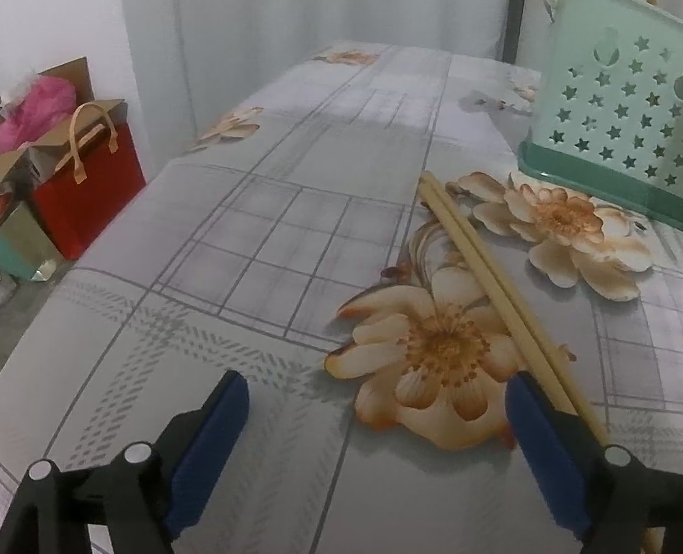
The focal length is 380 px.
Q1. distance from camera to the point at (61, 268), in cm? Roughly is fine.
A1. ~87cm

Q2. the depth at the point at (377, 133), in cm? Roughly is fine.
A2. ~27cm

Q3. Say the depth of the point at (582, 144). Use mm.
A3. ~201mm

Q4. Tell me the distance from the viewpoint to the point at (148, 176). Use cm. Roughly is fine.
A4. ~108cm

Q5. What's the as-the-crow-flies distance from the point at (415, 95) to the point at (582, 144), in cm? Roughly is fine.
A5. ~18cm

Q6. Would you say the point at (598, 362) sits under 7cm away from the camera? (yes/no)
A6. No

